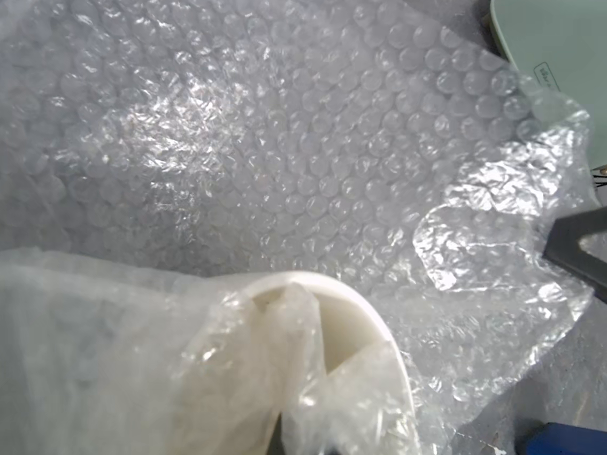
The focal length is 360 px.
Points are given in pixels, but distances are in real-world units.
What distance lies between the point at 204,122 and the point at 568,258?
0.172m

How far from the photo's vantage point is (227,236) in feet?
0.551

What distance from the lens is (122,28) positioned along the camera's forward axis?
160mm

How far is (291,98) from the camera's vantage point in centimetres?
17.9

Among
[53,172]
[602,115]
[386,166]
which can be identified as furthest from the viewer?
[602,115]

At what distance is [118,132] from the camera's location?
0.150 m

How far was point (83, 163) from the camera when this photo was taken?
141 mm

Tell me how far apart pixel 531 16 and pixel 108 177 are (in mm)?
439

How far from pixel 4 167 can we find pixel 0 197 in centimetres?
1.0

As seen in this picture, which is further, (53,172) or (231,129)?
(231,129)

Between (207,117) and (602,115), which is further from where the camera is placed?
(602,115)

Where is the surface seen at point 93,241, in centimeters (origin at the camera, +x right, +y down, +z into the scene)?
(-8.2, 0.5, 13.9)

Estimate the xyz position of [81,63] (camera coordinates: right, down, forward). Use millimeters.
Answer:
(-94, -65, 150)

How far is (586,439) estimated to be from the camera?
0.946 feet

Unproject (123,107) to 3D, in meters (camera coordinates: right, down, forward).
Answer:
(-0.078, -0.048, 0.153)

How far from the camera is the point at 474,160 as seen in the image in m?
0.155

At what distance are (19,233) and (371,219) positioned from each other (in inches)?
5.32

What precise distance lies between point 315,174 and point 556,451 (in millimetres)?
282

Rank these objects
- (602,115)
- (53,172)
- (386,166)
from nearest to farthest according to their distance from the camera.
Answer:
(53,172)
(386,166)
(602,115)

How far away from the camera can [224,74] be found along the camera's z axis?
175 millimetres

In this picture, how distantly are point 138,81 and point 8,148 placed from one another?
0.056m

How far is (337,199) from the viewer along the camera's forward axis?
16.6 cm

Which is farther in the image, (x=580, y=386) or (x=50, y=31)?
(x=580, y=386)
